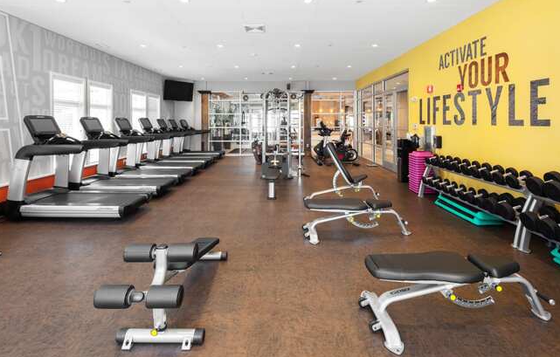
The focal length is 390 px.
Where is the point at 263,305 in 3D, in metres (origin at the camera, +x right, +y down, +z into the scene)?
(-0.11, 0.82, 2.49)

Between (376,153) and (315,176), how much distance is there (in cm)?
371

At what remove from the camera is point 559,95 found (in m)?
3.80

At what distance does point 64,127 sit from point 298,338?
7.03m

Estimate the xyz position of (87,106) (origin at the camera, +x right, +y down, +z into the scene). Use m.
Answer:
(-3.93, -1.48, 7.90)

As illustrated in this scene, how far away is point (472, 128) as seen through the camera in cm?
548

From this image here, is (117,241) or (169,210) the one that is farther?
(169,210)

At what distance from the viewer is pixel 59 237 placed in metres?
4.04

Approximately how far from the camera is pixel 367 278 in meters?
2.94

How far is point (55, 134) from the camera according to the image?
17.4 ft

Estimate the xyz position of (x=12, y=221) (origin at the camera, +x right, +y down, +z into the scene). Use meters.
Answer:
(-3.26, 0.52, 4.72)

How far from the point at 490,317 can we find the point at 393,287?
24.9 inches

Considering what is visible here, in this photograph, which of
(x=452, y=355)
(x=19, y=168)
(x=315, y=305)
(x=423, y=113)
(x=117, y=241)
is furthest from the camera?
(x=423, y=113)

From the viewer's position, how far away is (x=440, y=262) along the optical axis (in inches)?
87.6

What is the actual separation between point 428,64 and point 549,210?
14.2 feet

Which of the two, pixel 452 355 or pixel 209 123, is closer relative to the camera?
pixel 452 355

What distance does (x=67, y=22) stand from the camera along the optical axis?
602cm

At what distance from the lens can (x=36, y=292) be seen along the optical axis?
2696 millimetres

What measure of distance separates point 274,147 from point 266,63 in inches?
85.9

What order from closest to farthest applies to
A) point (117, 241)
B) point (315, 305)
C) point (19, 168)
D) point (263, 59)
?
point (315, 305) < point (117, 241) < point (19, 168) < point (263, 59)

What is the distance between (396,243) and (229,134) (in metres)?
11.4

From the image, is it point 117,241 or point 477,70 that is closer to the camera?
point 117,241

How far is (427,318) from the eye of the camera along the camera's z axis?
7.71 feet
